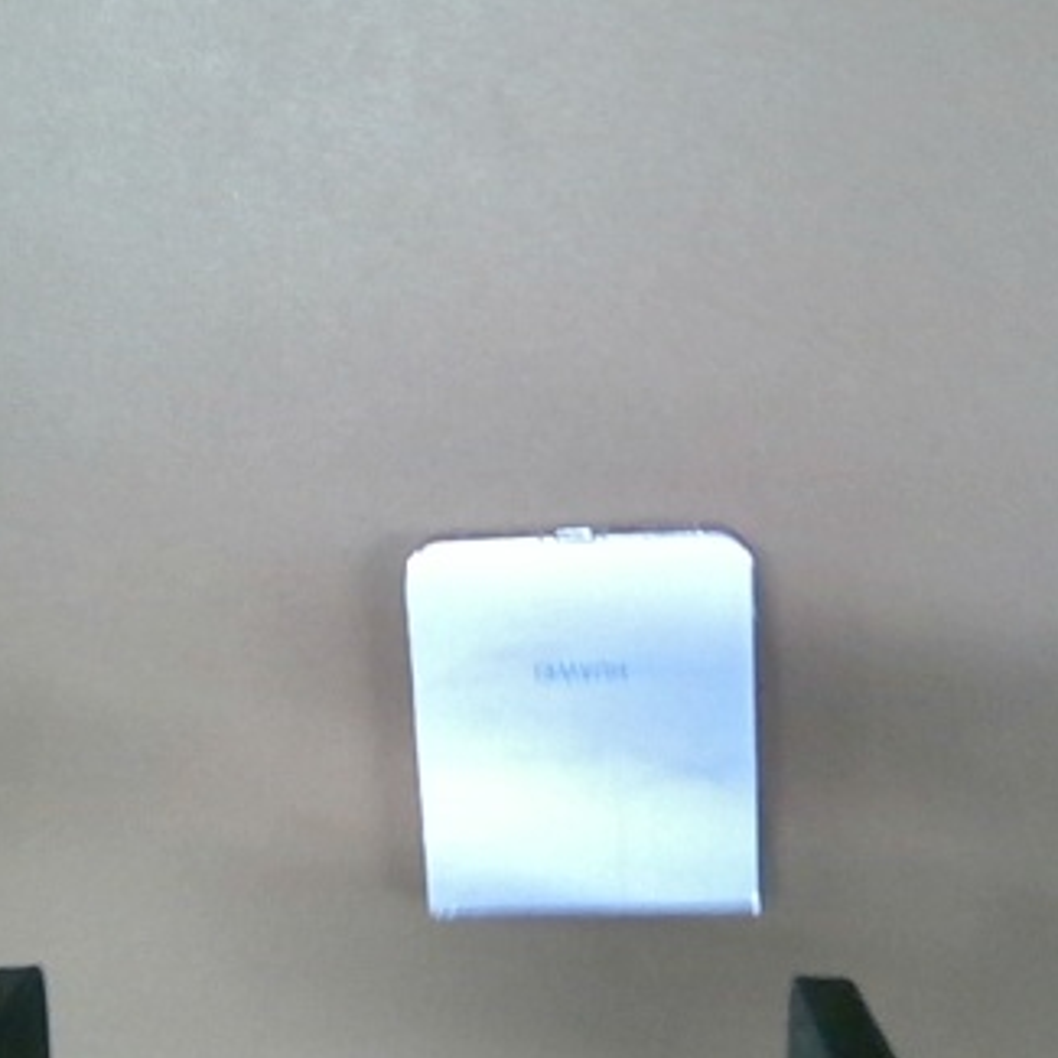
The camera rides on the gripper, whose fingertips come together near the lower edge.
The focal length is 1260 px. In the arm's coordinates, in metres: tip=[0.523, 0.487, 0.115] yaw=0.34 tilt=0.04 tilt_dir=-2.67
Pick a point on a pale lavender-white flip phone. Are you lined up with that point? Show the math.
Pale lavender-white flip phone: pixel (587, 724)
Going straight down, the gripper lands at: (477, 764)
Gap right in the image ≈ 0.024 m
Gap up in the image ≈ 0.008 m
Image right, in the arm's axes = (cos(yaw), sin(yaw)) = (cos(0.34), sin(0.34)) = (0.943, 0.333)
Image up, in the arm's axes = (-sin(yaw), cos(yaw)) = (-0.333, 0.943)
Move = gap right × image right + gap up × image up = 0.024 × (0.943, 0.333) + 0.008 × (-0.333, 0.943) = (0.020, 0.016) m
New position = tip + move = (0.523, 0.487) + (0.020, 0.016) = (0.543, 0.503) m
Distance to move = √(0.020² + 0.016²) = 0.026 m
Lined up (within 0.02 m)? 0.026 ≥ 0.02, so no
